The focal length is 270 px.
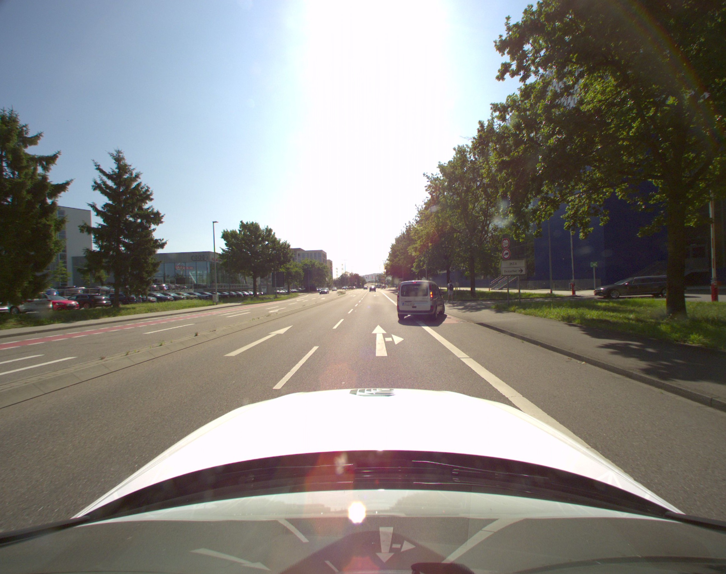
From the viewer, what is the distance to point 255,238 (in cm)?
4600

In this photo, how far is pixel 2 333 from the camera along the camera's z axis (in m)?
13.0

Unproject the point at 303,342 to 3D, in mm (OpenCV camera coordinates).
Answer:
(-1772, 1564, 7475)

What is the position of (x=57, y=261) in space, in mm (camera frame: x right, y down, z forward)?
(-19195, -1477, 16798)

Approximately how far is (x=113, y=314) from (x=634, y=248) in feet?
158

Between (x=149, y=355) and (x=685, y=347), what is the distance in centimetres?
1110

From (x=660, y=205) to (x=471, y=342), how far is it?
1006 cm

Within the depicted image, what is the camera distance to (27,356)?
7049mm

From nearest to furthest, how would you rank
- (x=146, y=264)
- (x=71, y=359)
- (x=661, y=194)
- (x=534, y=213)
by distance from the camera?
(x=71, y=359)
(x=661, y=194)
(x=534, y=213)
(x=146, y=264)

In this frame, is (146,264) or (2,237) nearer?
(2,237)

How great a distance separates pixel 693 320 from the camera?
8.75 m

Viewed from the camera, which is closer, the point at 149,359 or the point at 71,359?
the point at 149,359

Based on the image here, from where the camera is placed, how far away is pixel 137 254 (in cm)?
2334

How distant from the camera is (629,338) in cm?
647

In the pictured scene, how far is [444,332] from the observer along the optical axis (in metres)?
8.71

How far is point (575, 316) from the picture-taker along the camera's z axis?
9963 millimetres

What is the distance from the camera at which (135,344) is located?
8.06m

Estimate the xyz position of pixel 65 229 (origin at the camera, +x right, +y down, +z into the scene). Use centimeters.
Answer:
(-1889, -346, 1696)

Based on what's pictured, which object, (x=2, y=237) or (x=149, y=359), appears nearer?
(x=149, y=359)

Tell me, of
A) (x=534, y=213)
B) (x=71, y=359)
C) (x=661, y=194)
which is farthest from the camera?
(x=534, y=213)

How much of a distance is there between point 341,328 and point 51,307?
990 inches

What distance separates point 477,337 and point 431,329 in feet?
6.21

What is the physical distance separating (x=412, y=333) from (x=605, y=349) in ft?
15.2
